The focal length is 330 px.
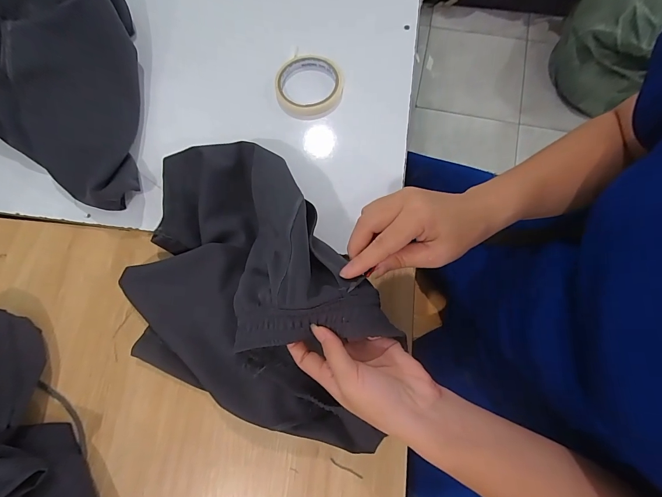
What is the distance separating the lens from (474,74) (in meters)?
1.362

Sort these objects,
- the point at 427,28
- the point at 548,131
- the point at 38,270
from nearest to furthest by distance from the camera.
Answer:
the point at 38,270 → the point at 548,131 → the point at 427,28

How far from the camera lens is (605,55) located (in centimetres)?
110.3

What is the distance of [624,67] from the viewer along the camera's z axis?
3.638ft

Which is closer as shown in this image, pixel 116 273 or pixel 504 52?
pixel 116 273

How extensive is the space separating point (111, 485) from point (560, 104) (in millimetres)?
1712

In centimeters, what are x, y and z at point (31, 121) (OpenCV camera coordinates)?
(-38.1, -16.1, 42.6)

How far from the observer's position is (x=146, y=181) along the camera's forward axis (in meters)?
0.450

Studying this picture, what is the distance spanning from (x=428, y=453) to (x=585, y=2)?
160.5cm

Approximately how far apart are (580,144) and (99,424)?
59.7cm

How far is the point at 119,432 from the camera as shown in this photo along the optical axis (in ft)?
1.262

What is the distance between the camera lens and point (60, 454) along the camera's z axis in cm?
36.4

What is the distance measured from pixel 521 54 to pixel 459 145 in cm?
49.3

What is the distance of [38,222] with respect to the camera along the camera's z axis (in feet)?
1.477

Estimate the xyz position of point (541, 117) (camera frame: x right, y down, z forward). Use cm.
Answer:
(82.2, -51.2, 131.0)

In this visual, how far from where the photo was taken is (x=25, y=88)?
1.381 ft

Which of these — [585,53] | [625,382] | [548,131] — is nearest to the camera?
[625,382]

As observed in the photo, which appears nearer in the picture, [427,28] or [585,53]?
[585,53]

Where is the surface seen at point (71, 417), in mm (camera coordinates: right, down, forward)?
(-303, 197, 390)

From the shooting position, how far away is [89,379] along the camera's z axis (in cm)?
40.2

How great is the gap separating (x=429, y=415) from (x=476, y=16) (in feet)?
5.525

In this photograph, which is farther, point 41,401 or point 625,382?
point 41,401

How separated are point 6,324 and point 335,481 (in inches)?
16.56
